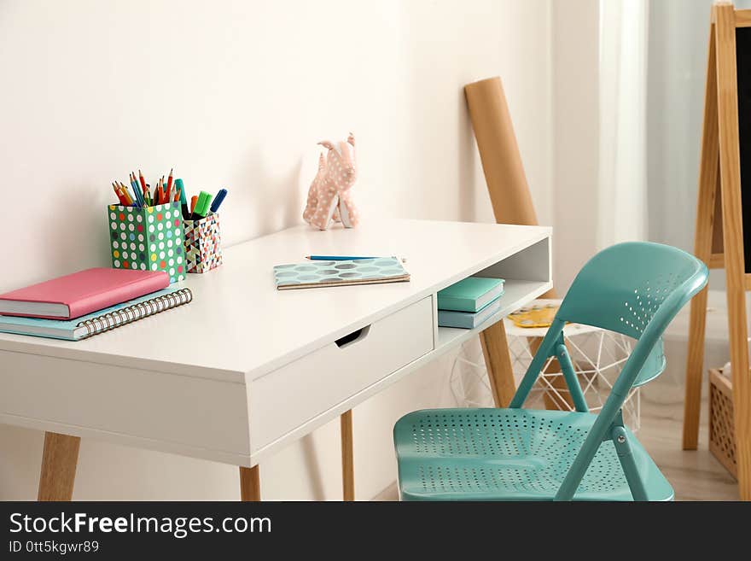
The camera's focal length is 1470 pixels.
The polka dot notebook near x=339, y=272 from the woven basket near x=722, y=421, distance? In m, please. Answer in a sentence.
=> A string stretched from the polka dot notebook near x=339, y=272 to the woven basket near x=722, y=421 would measure 1.198 m.
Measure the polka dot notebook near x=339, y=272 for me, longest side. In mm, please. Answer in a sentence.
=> The object referred to as the polka dot notebook near x=339, y=272 is roughly 185 mm long.
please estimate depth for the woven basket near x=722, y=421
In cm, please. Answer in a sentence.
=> The woven basket near x=722, y=421 has a depth from the camera of 296.5 cm.
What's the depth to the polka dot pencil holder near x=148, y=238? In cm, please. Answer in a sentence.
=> The depth of the polka dot pencil holder near x=148, y=238 is 204.0 cm.
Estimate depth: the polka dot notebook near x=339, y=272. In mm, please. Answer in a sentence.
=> The distance between the lens and the polka dot notebook near x=339, y=272 is 2077 mm.
